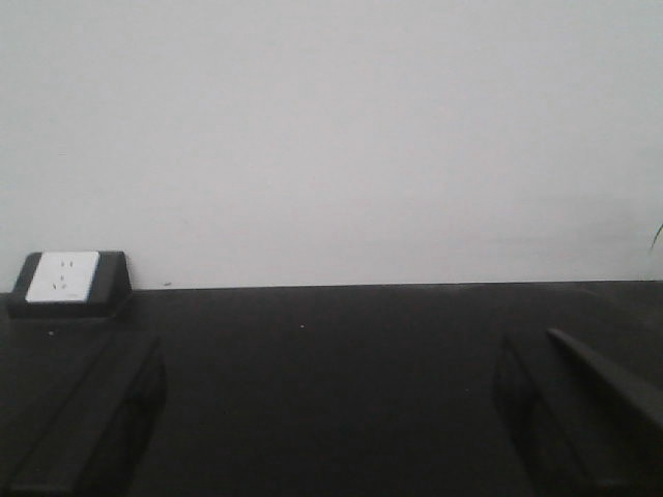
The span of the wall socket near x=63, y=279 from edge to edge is 8.7 cm.
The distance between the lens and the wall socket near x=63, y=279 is 76.6 cm.
